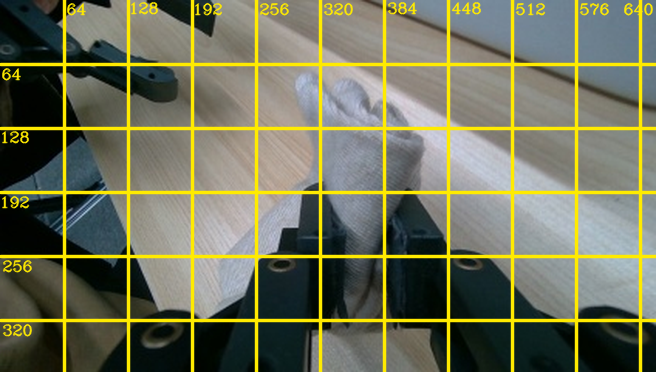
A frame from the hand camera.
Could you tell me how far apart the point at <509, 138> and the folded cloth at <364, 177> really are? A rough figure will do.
0.11m
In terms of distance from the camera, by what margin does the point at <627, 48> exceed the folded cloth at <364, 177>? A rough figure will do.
0.04m
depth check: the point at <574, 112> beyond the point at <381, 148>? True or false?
True
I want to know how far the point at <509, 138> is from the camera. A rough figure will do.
0.15m
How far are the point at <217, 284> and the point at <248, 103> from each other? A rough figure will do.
0.12m
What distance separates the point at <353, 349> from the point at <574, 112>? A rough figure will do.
0.14m
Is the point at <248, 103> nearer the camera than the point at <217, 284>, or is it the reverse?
The point at <217, 284>
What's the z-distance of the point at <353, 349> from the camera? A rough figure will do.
0.14m
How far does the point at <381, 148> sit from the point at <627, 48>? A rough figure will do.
0.11m
